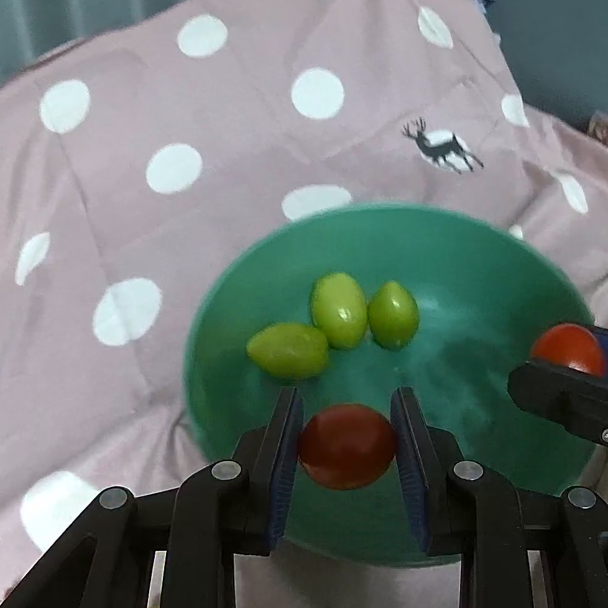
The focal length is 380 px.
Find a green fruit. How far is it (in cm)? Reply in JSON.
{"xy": [338, 304], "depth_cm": 24.2}
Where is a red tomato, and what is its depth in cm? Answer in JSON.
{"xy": [349, 442], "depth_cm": 10.1}
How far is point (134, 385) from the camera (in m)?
0.236
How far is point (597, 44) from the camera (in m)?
0.435
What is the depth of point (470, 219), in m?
0.228
